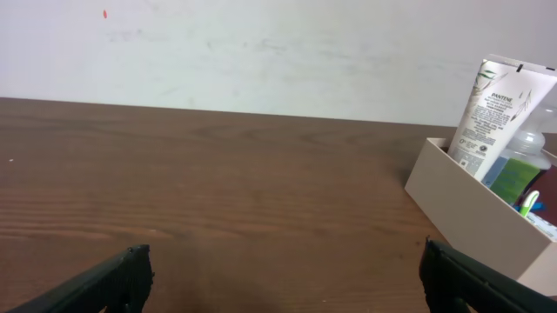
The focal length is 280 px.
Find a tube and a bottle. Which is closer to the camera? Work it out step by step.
Tube: at (513, 83), depth ≈ 31.5 cm
Bottle: at (520, 164), depth ≈ 36.4 cm
Comparison: 31.5 < 36.4
Closer to the camera: tube
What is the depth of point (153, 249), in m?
0.288
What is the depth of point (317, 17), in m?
0.530
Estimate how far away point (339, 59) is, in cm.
57.9
